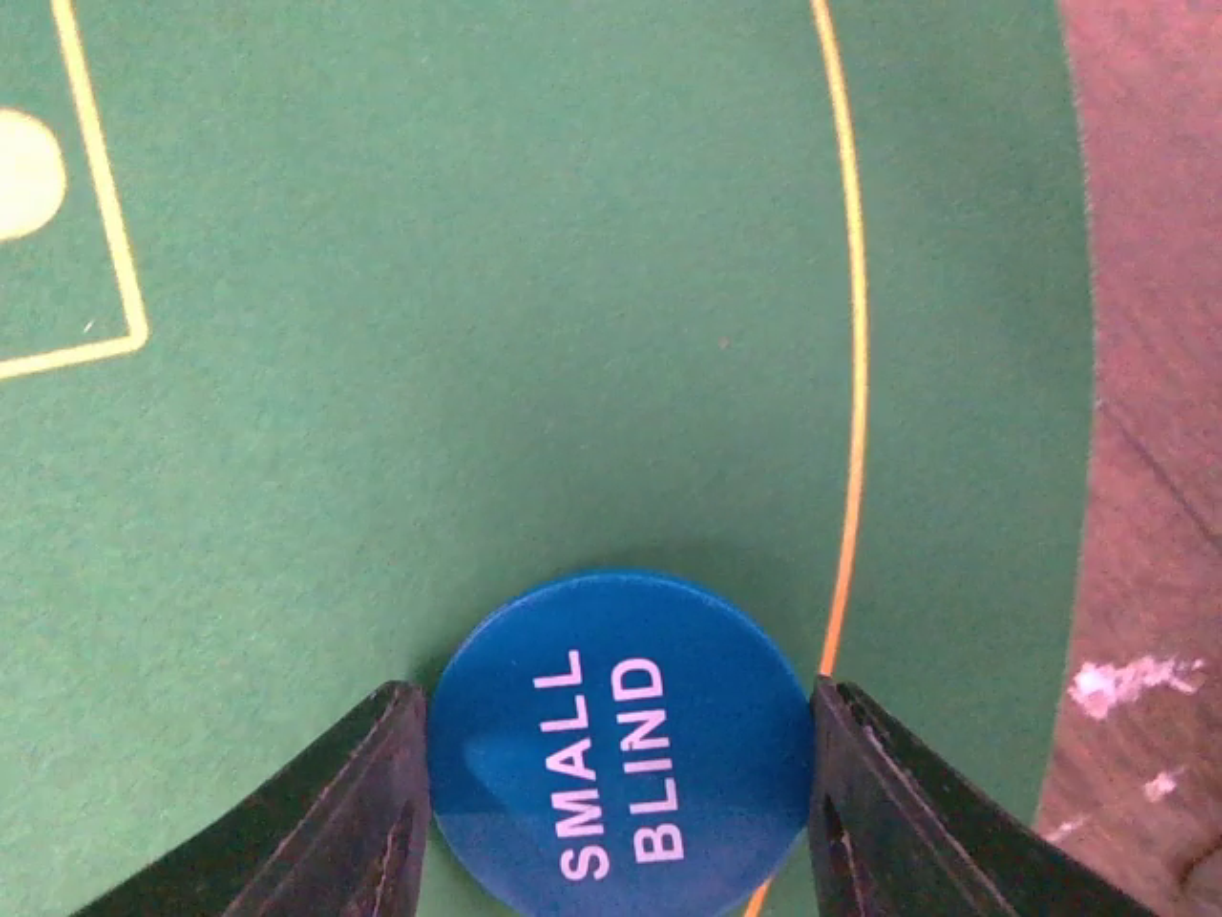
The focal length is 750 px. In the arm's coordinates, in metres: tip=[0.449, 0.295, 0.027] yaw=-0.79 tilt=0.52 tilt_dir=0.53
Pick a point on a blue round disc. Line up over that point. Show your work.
Blue round disc: at (621, 757)
Where the gripper would land: (619, 727)
Offset right in the picture ≈ -0.001 m
Offset up in the picture ≈ -0.002 m
Picture right, in the arm's axes = (cos(yaw), sin(yaw)) = (cos(-0.79), sin(-0.79)) = (0.704, -0.710)
Picture up, in the arm's axes = (-sin(yaw), cos(yaw)) = (0.710, 0.704)
Move = offset right * picture right + offset up * picture up = -0.001 * (0.704, -0.710) + (-0.002) * (0.710, 0.704) = (-0.002, -0.001) m
Goal = tip + move = (0.449, 0.295) + (-0.002, -0.001) = (0.447, 0.294) m
Distance to move = sqrt((-0.002)^2 + (-0.001)^2) = 0.002 m
Lined up before moving (within 0.02 m)? 0.002 < 0.02, so yes
